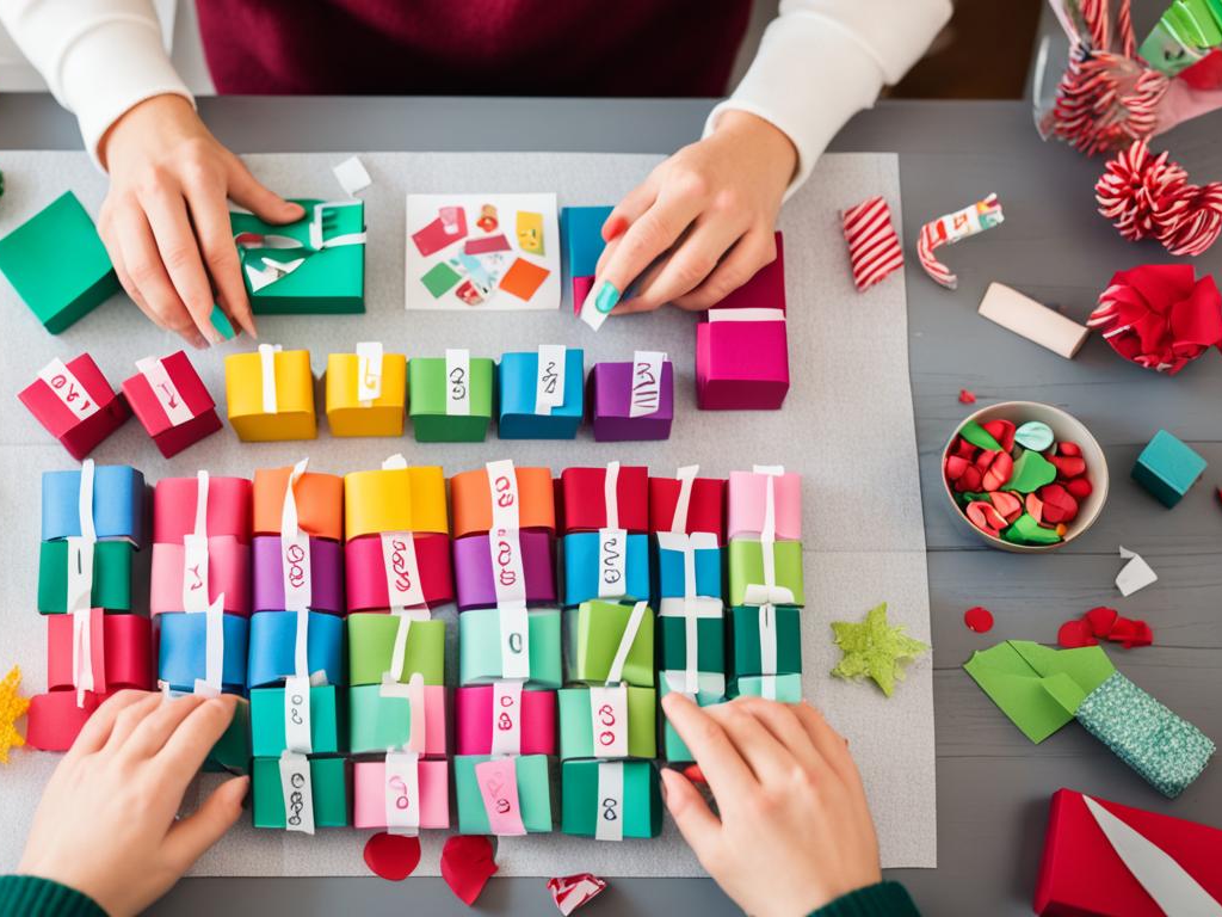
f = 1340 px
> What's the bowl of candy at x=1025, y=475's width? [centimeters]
Approximately 12.4 cm
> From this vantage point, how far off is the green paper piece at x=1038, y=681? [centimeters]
Approximately 97.3 cm
